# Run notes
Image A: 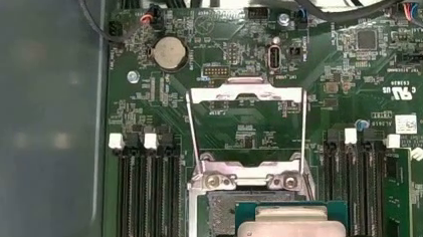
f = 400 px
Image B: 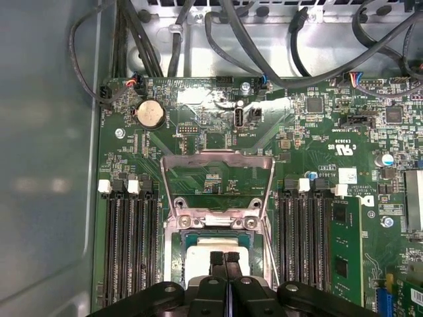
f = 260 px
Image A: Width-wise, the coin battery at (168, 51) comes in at 24 mm.
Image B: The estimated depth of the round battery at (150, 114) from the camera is 192 mm.
